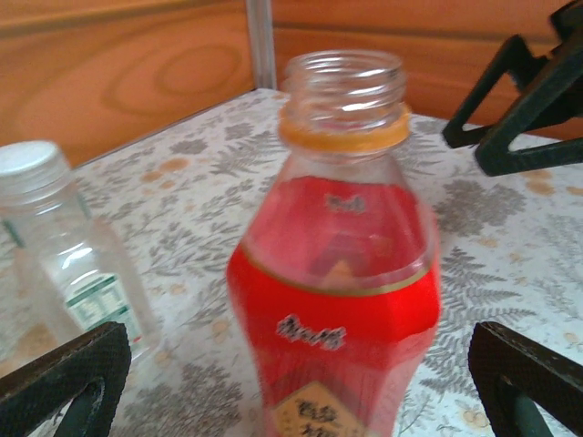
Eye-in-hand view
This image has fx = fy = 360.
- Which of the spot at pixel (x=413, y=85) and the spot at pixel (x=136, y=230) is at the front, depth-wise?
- The spot at pixel (x=136, y=230).
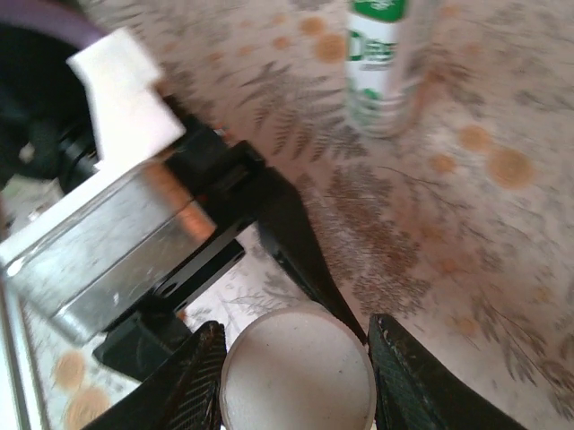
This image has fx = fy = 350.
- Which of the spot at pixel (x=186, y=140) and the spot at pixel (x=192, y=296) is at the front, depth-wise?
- The spot at pixel (x=186, y=140).
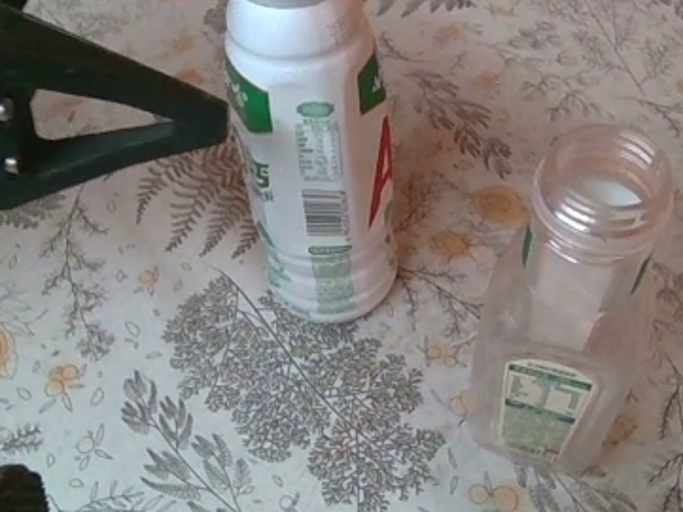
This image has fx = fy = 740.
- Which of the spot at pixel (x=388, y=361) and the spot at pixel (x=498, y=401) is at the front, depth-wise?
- The spot at pixel (x=498, y=401).
